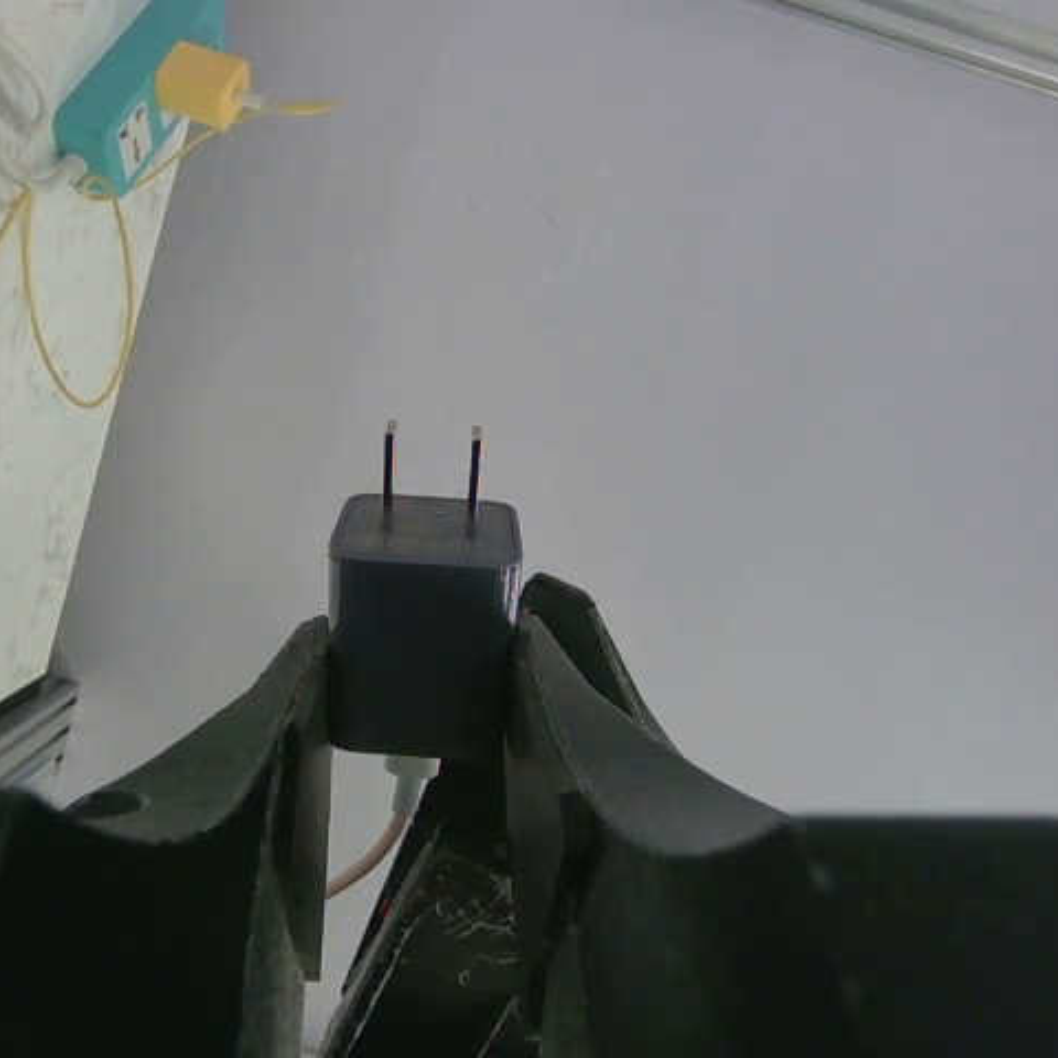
<question>Do you know how wide the yellow plug located at 201,82 is (centimetres)?</question>
<answer>about 5.2 centimeters</answer>
<question>For the teal power strip located at 113,122 and the black plug located at 426,567, which is farther from the camera?</question>
<answer>the teal power strip</answer>
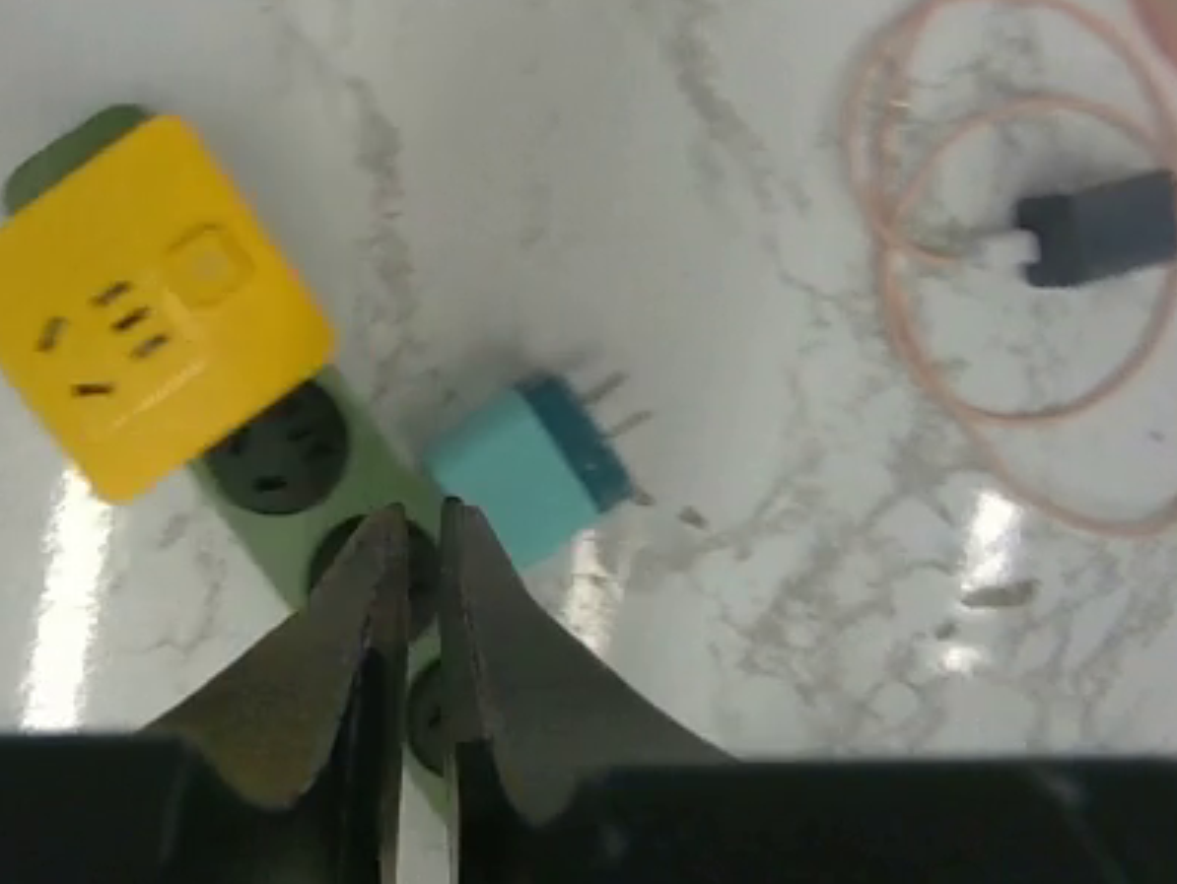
<question>Do you know how wide the yellow cube located at 131,300 is (centimetres)?</question>
<answer>about 5.8 centimeters</answer>
